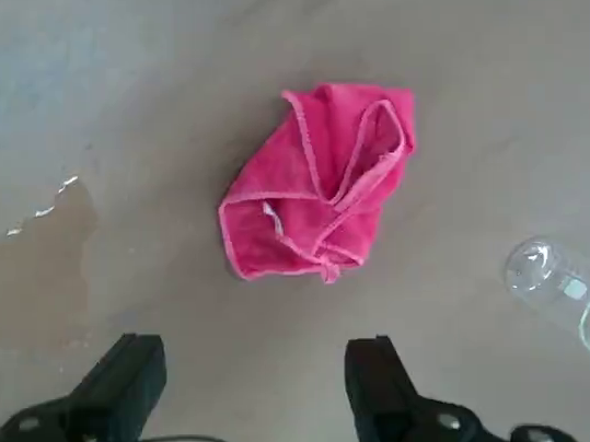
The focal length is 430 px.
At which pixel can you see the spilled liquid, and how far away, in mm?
[29,272], 313 mm

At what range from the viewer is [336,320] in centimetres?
40.9

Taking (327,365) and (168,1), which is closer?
(168,1)

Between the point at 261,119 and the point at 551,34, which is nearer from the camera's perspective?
the point at 261,119

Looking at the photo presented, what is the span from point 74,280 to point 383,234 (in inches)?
10.34

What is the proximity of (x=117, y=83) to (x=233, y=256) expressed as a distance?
15.7 cm

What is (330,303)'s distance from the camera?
0.40 meters

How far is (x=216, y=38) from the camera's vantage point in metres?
0.29

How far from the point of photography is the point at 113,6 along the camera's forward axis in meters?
0.27

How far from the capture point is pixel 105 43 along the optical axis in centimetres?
27.6

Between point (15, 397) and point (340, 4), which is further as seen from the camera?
point (15, 397)

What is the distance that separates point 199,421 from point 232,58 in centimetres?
33.0

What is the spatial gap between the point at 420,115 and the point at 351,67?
0.250ft

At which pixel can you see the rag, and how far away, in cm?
(316, 182), 33.5 cm

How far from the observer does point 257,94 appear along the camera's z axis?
316 millimetres

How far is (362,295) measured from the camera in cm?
40.8

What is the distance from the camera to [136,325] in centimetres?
35.3

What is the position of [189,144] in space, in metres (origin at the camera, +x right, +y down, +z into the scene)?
(-0.079, -0.057, 0.314)

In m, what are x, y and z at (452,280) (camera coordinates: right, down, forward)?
(0.160, 0.060, 0.434)
